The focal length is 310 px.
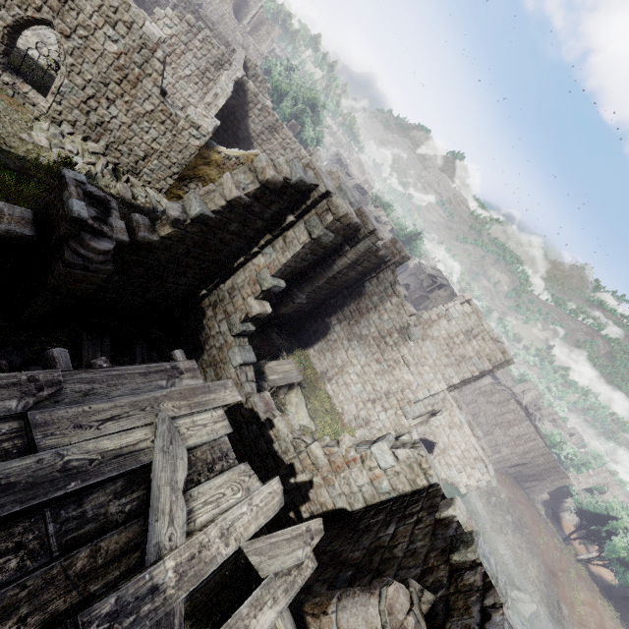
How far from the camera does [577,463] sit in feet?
217

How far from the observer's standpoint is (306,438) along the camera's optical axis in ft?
33.4

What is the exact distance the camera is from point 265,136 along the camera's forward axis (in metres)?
24.2

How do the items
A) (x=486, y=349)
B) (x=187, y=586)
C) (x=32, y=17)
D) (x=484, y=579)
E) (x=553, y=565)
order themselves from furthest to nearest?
(x=553, y=565), (x=486, y=349), (x=32, y=17), (x=484, y=579), (x=187, y=586)

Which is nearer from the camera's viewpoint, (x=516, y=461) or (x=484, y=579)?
(x=484, y=579)

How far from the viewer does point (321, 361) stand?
19.8 meters

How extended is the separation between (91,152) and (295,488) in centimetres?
1674

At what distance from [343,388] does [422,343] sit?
683cm

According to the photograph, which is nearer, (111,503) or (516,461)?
(111,503)

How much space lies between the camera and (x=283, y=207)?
9.87m

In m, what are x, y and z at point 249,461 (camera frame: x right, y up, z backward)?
(-2.20, -4.96, -10.61)

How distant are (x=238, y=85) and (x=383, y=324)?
18950mm

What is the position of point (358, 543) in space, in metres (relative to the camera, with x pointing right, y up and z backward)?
(0.93, -4.88, -6.69)

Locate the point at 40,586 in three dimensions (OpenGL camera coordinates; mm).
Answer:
(-1940, -1926, -2229)

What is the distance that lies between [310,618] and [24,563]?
339 cm

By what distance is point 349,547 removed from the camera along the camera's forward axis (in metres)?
6.71

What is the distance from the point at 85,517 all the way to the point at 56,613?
594 millimetres

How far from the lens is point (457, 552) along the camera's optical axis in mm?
4633

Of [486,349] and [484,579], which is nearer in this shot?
[484,579]

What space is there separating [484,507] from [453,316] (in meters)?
29.6

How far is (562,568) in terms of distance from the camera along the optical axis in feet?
122

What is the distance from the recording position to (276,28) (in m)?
65.1

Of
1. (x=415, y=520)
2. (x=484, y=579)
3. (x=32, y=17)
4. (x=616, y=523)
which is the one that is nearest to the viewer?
(x=484, y=579)
